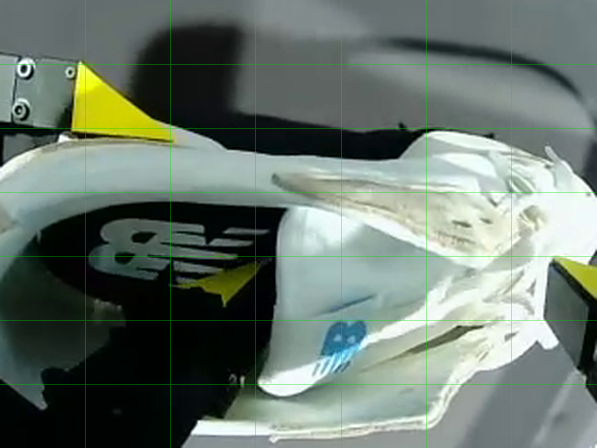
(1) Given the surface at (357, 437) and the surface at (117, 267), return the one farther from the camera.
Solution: The surface at (357, 437).
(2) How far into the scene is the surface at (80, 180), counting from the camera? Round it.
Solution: 8 centimetres.
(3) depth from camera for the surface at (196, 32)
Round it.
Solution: 15 centimetres.
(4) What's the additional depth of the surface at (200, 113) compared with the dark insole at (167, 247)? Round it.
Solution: 4 centimetres.
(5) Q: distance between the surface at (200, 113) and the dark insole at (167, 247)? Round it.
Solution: 7 centimetres.
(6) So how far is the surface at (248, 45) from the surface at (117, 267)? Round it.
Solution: 11 centimetres.
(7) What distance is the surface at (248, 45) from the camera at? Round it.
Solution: 16 centimetres.
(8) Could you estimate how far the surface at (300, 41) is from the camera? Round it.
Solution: 17 centimetres.
